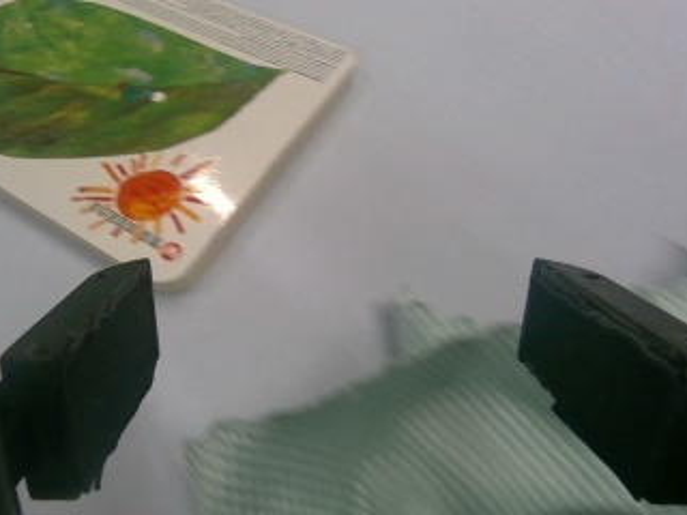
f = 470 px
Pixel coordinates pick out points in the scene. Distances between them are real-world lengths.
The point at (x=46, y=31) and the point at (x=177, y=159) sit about 0.10 meters from each other.
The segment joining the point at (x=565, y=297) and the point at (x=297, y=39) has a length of 0.17 meters.
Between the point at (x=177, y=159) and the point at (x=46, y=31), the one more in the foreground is the point at (x=177, y=159).
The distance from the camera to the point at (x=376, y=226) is 0.17 meters.
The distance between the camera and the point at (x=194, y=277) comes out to 0.15 meters.
